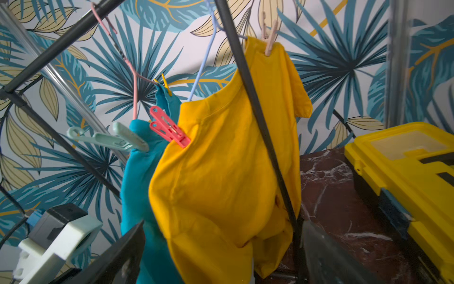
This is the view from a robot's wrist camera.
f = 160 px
> Operator here: in the gripper camera, should I jog up or down to aim at the red-pink clothespin at x=163, y=125?
up
> Say whether the yellow t-shirt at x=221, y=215 is less than 33cm from the pincer tips. Write 1 for yes and 0 for no.
1
> how far ahead along the gripper direction is the red-pink clothespin at x=163, y=125
Give it in centimeters.
9.4cm
> Is the red-pink clothespin at x=163, y=125 on the left or right of the gripper as seen in the photo?
left
